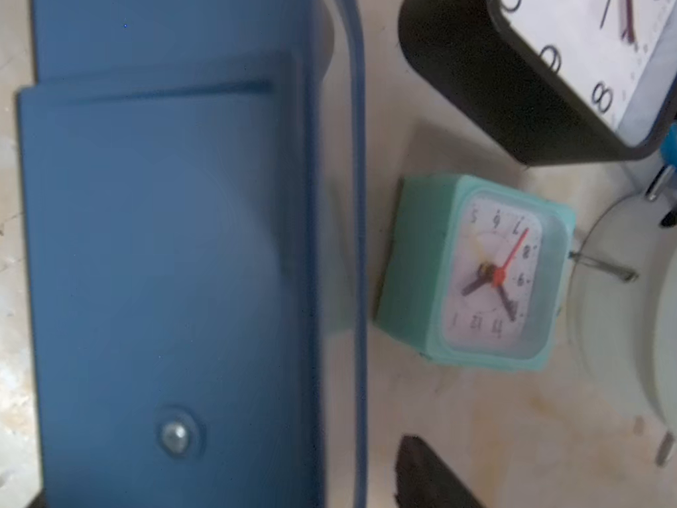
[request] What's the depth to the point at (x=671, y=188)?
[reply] 23.7 cm
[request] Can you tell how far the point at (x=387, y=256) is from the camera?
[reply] 18.8 cm
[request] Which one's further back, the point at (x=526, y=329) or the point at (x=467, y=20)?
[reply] the point at (x=526, y=329)
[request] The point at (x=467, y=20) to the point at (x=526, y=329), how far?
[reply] 11.1 cm
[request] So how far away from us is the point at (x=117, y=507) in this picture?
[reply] 6.3 cm
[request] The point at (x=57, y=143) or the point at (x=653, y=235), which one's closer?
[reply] the point at (x=57, y=143)
